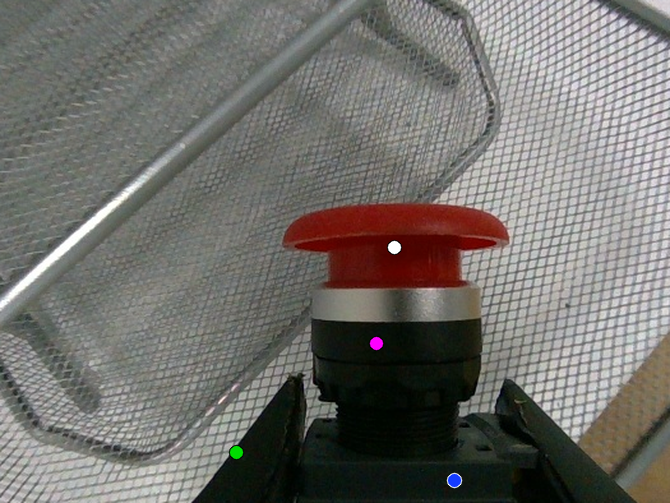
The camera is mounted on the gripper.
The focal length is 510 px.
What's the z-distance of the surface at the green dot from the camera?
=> 8 centimetres
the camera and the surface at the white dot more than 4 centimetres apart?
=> yep
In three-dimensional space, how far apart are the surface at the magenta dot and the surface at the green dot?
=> 3 centimetres
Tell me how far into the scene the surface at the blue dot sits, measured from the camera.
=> 7 centimetres
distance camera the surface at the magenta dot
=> 8 centimetres
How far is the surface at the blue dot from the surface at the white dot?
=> 4 centimetres
